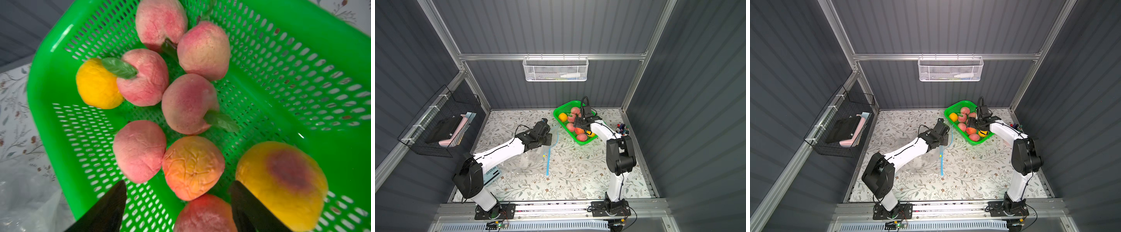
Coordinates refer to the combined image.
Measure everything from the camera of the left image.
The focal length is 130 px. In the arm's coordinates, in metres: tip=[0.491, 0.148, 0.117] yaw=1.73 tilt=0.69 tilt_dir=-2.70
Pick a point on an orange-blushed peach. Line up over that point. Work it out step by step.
Orange-blushed peach: pixel (193, 167)
Going straight down, the gripper lands at: (187, 177)
Error right in the image ≈ 0.006 m
Error up in the image ≈ 0.009 m
Image right, in the arm's axes = (cos(yaw), sin(yaw)) = (cos(1.73), sin(1.73)) = (-0.159, 0.987)
Image up, in the arm's axes = (-sin(yaw), cos(yaw)) = (-0.987, -0.159)
Move = error right × image right + error up × image up = 0.006 × (-0.159, 0.987) + 0.009 × (-0.987, -0.159) = (-0.010, 0.004) m
Target = tip + move = (0.491, 0.148) + (-0.010, 0.004) = (0.481, 0.152) m
Length of the move = √((-0.010)² + 0.004²) = 0.011 m
Already lined up (within 0.02 m)? 0.011 < 0.02, so yes
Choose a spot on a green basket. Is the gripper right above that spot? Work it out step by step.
Green basket: pixel (301, 50)
Going straight down, the gripper lands at: (187, 177)
Error right in the image ≈ 0.106 m
Error up in the image ≈ 0.107 m
Image right, in the arm's axes = (cos(yaw), sin(yaw)) = (cos(1.73), sin(1.73)) = (-0.159, 0.987)
Image up, in the arm's axes = (-sin(yaw), cos(yaw)) = (-0.987, -0.159)
Move = error right × image right + error up × image up = 0.106 × (-0.159, 0.987) + 0.107 × (-0.987, -0.159) = (-0.122, 0.088) m
Target = tip + move = (0.491, 0.148) + (-0.122, 0.088) = (0.369, 0.236) m
Length of the move = √((-0.122)² + 0.088²) = 0.150 m
Lined up (within 0.02 m)? 0.150 ≥ 0.02, so no
